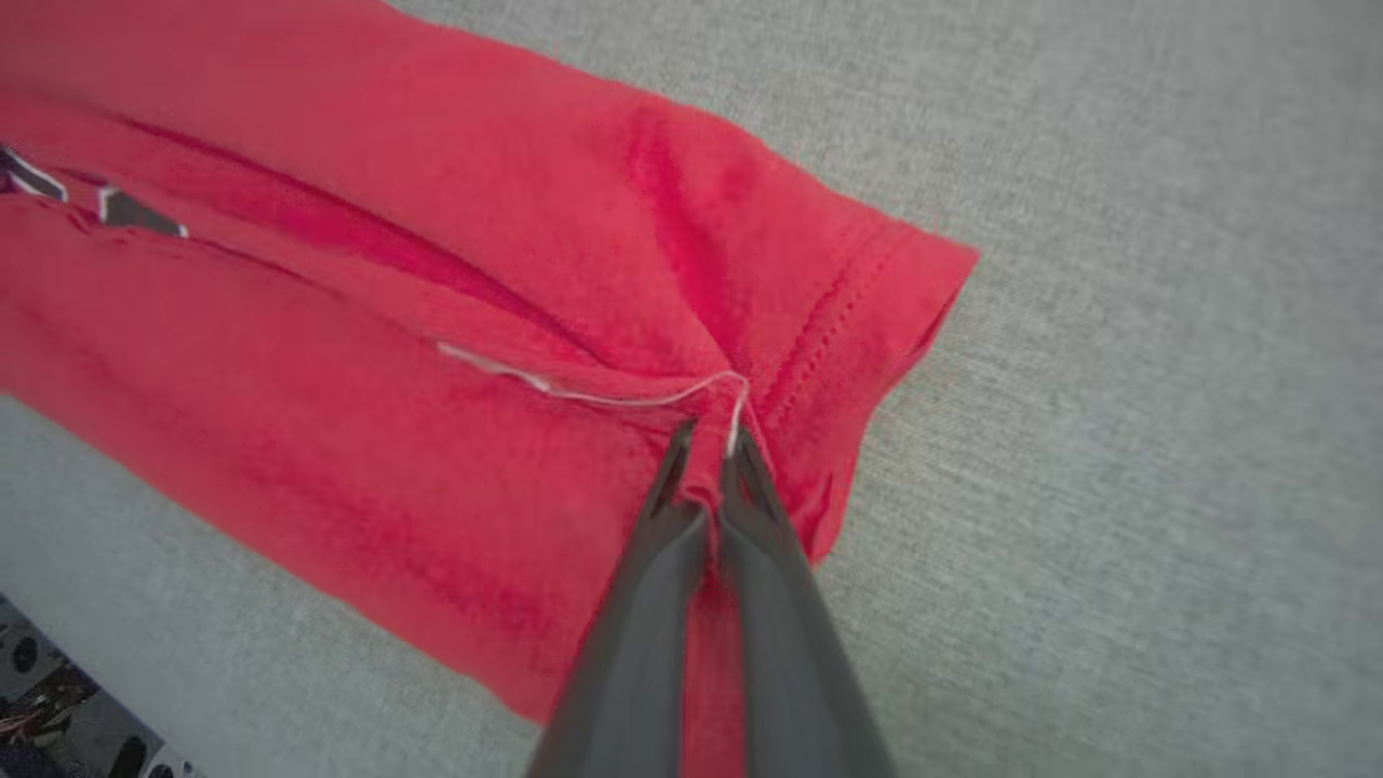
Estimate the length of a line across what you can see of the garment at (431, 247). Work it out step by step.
Actual size ≈ 13.9 cm
Edge pixels: (271, 558), (532, 53)
Size in pixels = √((532 - 271)² + (558 - 53)²) = 568 px
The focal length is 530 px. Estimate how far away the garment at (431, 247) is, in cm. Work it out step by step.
Distance = focal length · actual size / size in pixels = 530 · 13.9 / 568 = 13.0 cm
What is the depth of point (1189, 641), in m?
0.099
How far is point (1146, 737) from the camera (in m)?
0.098
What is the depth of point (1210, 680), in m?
0.097
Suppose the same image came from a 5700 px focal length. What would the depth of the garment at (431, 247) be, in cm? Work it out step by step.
Distance = focal length · actual size / size in pixels = 5700 · 13.9 / 568 = 139.5 cm
